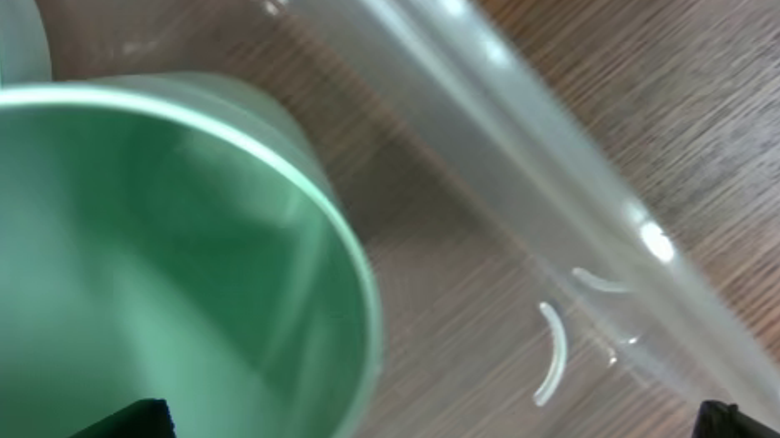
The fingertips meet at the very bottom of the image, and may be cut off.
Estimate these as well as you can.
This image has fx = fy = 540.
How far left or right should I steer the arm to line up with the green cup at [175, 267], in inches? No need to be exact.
3 in left.

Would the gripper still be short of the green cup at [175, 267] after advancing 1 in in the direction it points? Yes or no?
Yes.

